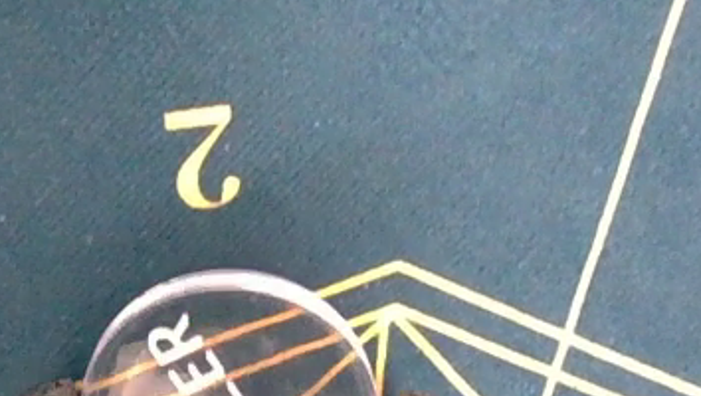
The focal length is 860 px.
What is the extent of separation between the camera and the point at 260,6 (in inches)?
5.29

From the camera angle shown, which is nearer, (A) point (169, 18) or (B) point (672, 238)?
(A) point (169, 18)

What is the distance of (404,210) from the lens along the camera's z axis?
14.6 centimetres

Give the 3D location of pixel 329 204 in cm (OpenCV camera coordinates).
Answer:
(-0.4, 0.1, 14.4)

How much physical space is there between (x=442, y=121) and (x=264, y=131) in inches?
1.14

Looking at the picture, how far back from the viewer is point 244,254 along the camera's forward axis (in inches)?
5.62

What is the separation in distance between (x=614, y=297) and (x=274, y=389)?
0.205ft

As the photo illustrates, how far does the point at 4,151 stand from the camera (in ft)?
0.432

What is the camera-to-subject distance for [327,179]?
0.142 meters

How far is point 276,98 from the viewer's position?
138 mm

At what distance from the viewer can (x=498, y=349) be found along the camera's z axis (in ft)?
0.510

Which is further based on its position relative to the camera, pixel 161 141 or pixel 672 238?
pixel 672 238

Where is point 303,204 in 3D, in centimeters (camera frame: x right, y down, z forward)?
(-0.8, 0.1, 14.3)

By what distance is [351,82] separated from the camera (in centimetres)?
14.0

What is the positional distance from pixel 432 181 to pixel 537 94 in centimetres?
2.1

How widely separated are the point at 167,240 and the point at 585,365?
7.9 centimetres

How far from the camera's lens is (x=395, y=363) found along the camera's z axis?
0.152 meters

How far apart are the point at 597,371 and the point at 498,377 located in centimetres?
1.9

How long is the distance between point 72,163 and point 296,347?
0.158 ft

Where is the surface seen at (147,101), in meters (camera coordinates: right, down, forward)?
(-0.032, -0.015, 0.134)
